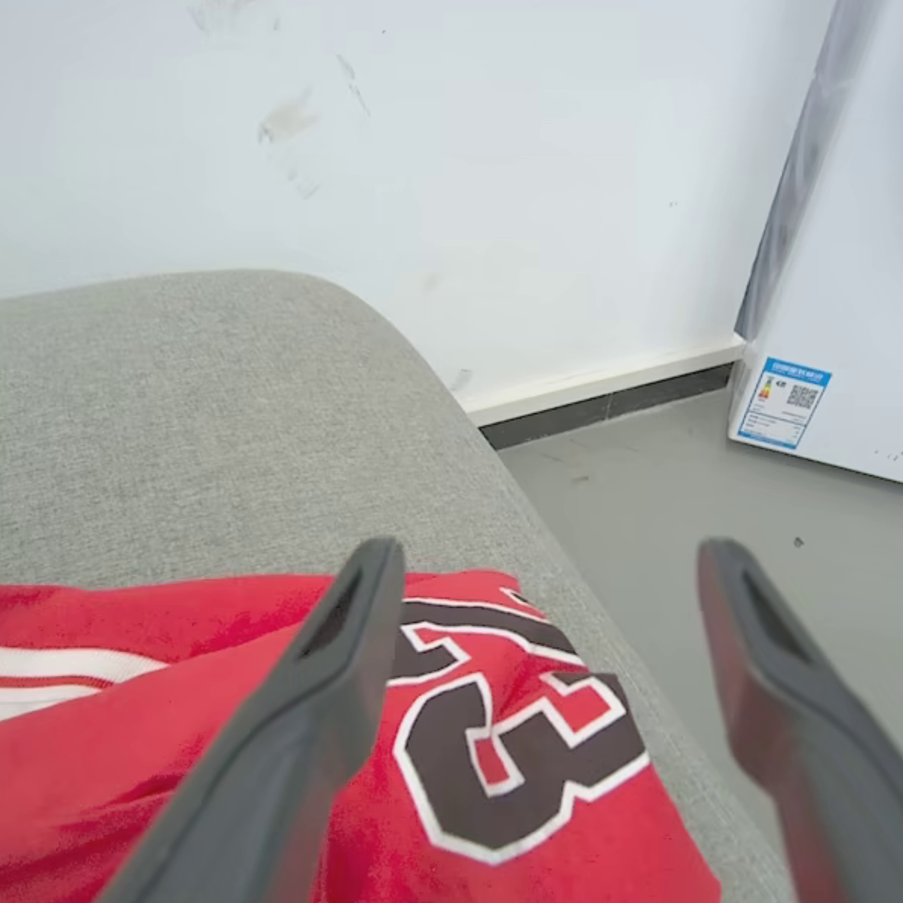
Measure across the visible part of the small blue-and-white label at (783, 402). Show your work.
Actual span ≈ 10.6 cm
Opposite edges: (765, 445), (799, 365)
Span in the image = √((799 - 765)² + (445 - 365)²) = 87 px
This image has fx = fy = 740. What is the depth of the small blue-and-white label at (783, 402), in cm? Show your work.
Depth = focal length · actual span / span in the image = 740 · 10.6 / 87 = 90.2 cm
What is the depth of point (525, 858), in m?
0.165
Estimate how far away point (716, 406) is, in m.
1.013
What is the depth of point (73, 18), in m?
0.442
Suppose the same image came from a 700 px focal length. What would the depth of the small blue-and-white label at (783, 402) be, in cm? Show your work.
Depth = focal length · actual span / span in the image = 700 · 10.6 / 87 = 85.3 cm
